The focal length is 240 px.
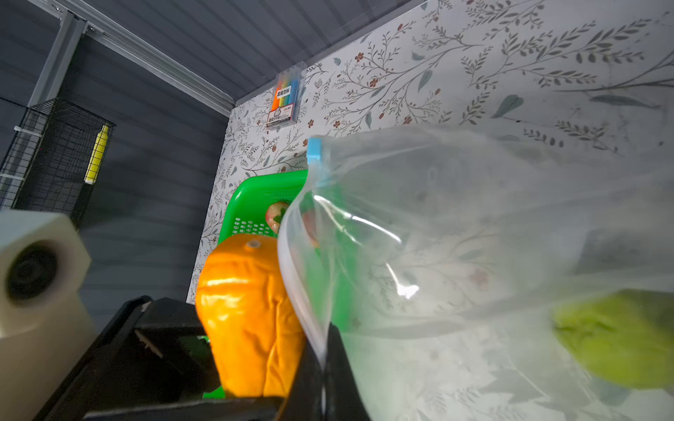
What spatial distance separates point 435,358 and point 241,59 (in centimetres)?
71.7

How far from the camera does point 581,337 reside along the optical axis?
179 mm

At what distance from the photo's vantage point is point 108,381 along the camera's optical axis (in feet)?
0.349

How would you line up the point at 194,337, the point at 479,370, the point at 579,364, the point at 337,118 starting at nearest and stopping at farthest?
the point at 194,337 < the point at 579,364 < the point at 479,370 < the point at 337,118

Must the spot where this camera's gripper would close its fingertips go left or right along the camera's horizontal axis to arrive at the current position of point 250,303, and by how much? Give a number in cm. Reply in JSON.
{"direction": "left", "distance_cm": 2.7}

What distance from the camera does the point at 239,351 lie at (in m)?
0.089

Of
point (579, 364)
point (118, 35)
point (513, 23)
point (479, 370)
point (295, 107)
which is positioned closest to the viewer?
point (579, 364)

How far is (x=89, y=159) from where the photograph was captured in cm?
47.3

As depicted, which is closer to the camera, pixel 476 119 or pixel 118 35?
pixel 476 119

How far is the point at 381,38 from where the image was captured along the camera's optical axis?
1.369 ft

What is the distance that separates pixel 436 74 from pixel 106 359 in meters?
0.419

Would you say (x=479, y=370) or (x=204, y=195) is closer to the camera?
(x=479, y=370)

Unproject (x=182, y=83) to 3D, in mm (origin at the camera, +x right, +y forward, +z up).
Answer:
(-419, 698, 336)

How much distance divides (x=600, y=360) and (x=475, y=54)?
12.50 inches

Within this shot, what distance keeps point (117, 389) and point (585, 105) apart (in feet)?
1.319

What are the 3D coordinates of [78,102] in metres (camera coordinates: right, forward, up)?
(-0.574, 0.549, 0.223)

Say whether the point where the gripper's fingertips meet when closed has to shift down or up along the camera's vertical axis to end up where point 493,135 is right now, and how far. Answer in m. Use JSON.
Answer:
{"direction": "up", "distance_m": 0.124}

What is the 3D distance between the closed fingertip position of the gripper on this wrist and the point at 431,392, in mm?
219

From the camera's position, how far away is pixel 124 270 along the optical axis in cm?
60.5

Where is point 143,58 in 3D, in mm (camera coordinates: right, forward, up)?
(-482, 627, 364)

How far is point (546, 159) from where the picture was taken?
9.07 inches

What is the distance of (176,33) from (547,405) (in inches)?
33.83

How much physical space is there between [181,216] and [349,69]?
60.1 cm

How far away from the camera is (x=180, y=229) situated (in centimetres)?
70.0

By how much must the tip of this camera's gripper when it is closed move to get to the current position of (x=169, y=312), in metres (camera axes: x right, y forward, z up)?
(-0.087, 0.040, -0.007)

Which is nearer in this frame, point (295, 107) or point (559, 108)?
point (559, 108)

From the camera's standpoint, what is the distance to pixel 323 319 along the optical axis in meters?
0.088
